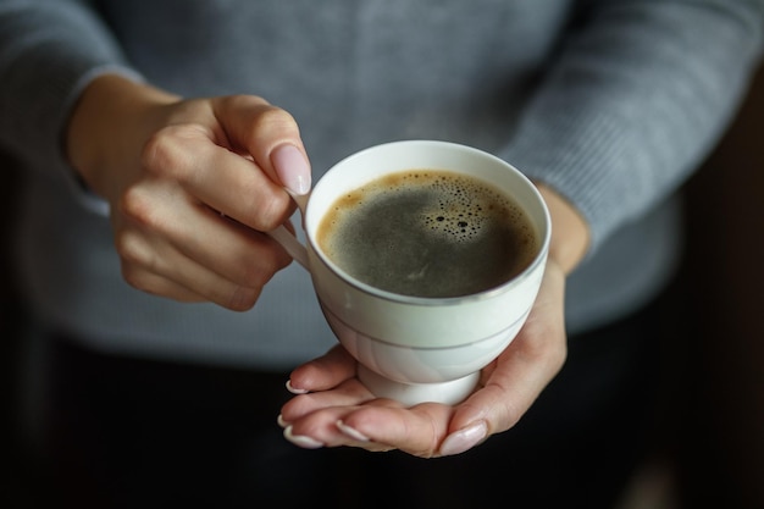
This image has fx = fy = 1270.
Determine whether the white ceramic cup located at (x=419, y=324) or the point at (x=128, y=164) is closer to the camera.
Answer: The white ceramic cup located at (x=419, y=324)
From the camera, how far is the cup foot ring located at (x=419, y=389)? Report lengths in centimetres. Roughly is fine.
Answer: ~51 centimetres
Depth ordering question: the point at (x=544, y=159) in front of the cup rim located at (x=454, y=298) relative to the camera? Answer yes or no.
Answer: No
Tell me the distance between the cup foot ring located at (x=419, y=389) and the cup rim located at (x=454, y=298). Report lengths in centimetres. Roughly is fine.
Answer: ~7 centimetres
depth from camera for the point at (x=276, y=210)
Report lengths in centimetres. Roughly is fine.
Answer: ~49 centimetres
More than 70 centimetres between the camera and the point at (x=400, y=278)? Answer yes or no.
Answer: No
